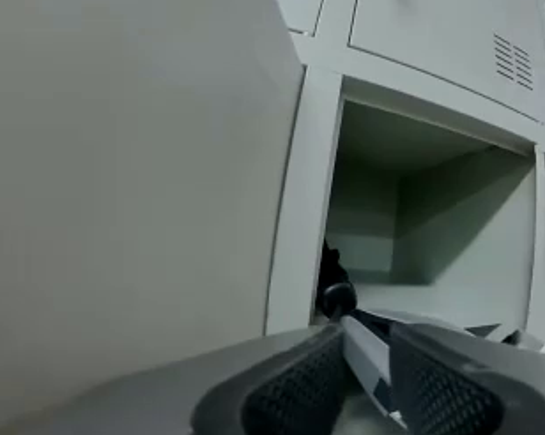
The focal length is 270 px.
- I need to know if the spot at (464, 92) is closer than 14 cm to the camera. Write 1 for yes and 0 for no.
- 0
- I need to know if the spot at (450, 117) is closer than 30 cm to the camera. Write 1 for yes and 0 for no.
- 1
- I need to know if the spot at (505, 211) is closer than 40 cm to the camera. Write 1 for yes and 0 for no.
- 1
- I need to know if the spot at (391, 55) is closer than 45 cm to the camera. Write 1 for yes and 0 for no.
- 1
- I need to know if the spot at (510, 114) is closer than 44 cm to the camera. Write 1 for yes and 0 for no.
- 1
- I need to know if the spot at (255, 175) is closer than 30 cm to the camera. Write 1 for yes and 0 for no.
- 1
